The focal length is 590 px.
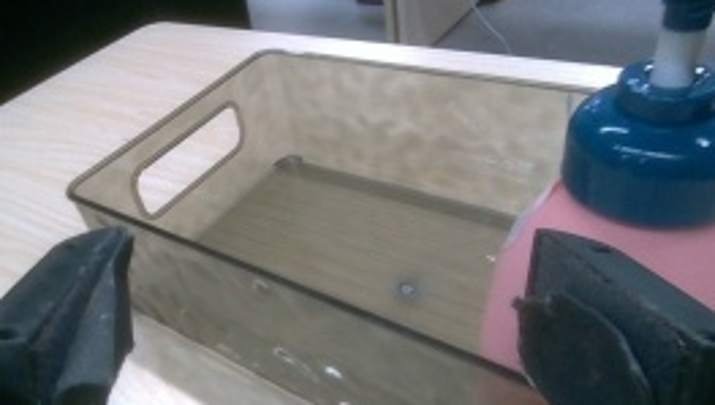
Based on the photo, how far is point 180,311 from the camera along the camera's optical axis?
10.17 inches

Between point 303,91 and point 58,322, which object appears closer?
point 58,322

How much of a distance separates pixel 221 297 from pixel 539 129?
17.0 cm

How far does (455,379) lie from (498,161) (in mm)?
165

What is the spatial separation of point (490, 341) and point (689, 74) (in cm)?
8.2

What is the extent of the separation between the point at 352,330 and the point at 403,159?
17.5 centimetres

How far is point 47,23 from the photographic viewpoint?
1089 millimetres

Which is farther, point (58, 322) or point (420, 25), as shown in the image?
point (420, 25)

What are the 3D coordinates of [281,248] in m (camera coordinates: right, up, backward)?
(-0.043, -0.026, -0.323)

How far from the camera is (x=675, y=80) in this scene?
0.438ft

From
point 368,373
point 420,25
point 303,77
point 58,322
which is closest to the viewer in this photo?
point 58,322

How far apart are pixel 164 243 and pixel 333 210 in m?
0.14

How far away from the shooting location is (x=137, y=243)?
0.24 metres

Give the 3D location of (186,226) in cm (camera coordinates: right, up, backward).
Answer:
(-9.7, -1.4, -32.4)

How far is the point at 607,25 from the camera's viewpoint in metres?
1.95

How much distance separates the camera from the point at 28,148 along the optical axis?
450 millimetres

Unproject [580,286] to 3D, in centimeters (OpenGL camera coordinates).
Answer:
(3.1, -1.2, -9.0)

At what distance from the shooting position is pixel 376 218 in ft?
1.10

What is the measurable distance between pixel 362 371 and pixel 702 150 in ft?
0.39

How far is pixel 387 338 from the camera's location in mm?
178

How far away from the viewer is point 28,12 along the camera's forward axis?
104.5cm

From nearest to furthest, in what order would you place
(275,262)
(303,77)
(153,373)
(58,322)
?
(58,322)
(153,373)
(275,262)
(303,77)

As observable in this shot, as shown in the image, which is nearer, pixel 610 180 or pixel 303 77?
pixel 610 180
